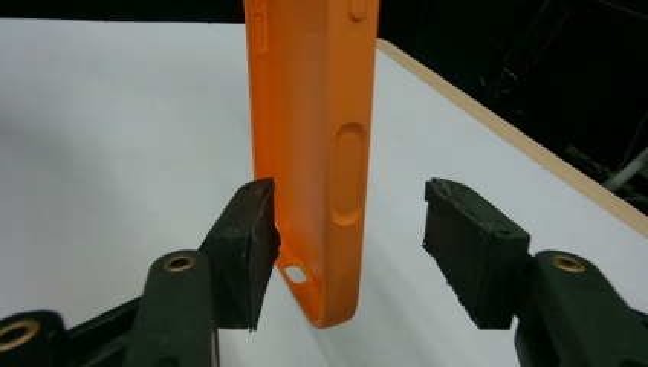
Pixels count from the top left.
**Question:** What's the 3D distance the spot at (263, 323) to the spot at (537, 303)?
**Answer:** 0.15 m

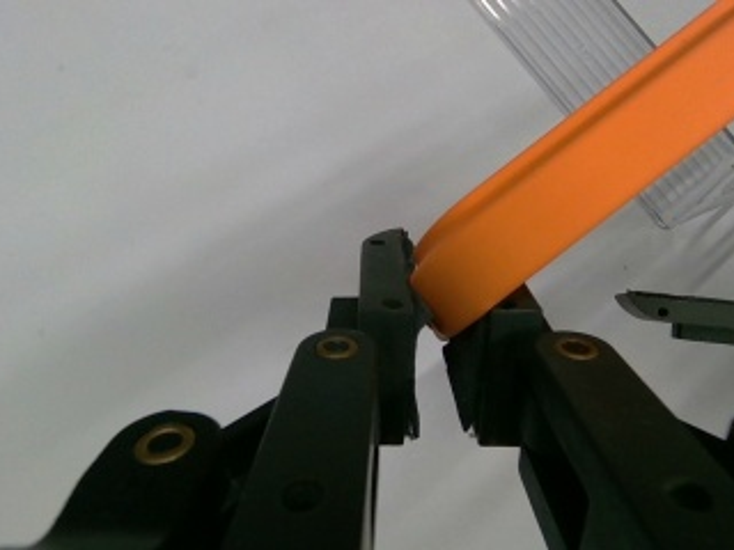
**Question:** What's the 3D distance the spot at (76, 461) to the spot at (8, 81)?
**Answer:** 0.19 m

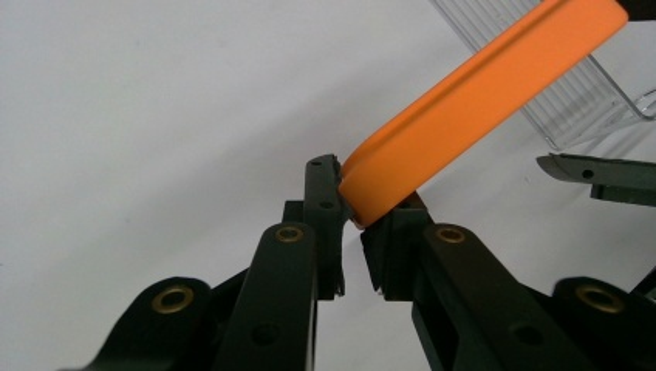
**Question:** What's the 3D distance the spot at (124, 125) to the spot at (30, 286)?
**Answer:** 0.12 m

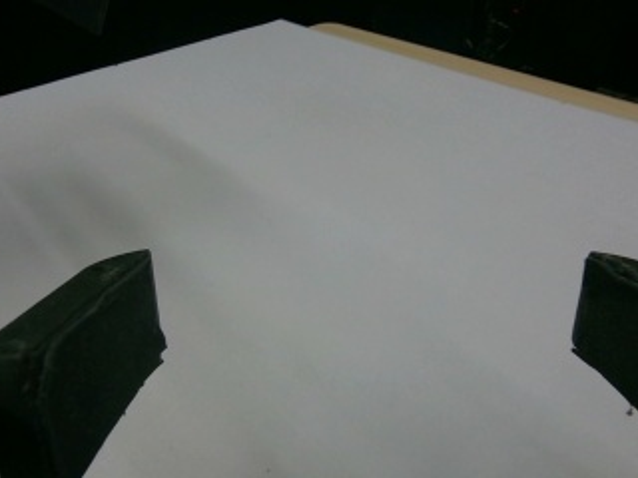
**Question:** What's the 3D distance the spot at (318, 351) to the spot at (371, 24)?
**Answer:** 1.59 m

